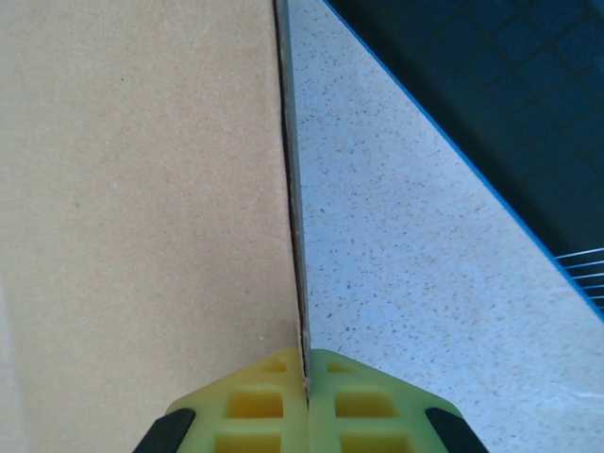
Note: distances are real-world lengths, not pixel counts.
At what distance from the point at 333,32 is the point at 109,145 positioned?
0.273m

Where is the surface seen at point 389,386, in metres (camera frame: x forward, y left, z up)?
(0.071, -0.017, -0.030)

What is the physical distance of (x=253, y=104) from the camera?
0.243 metres

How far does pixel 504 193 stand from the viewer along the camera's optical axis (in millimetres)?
448

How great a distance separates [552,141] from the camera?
0.372 metres

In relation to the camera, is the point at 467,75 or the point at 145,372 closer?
the point at 145,372

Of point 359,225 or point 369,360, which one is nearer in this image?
point 369,360

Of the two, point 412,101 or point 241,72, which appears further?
point 412,101

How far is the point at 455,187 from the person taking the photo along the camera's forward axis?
0.410 m

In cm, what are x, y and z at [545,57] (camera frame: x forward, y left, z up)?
(32.7, -21.7, 15.5)

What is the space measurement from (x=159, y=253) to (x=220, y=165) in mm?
69

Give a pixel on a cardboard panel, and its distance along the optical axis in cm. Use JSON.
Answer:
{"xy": [142, 189], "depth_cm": 23.8}

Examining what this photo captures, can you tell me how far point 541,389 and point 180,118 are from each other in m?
0.437

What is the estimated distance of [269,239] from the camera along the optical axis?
24.0 centimetres

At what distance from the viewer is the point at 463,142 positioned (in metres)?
0.435

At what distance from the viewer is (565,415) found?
1.289 ft

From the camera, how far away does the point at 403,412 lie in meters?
0.062

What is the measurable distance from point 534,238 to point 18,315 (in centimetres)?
51.9
